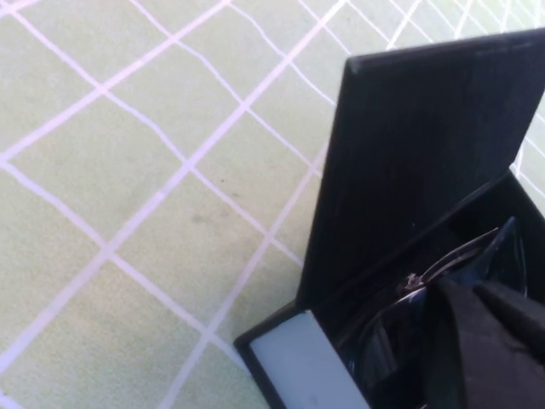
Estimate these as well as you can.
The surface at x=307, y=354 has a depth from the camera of 137 millimeters.
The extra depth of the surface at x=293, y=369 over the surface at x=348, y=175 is 22 millimeters.
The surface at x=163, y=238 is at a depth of 162 millimeters.
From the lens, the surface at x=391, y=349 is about 162 millimeters away.
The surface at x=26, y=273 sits 134 millimeters from the camera.
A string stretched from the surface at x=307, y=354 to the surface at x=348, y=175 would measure 50 millimeters.
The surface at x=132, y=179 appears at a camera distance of 165 millimeters.
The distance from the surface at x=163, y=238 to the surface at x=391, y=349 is 80 millimeters.
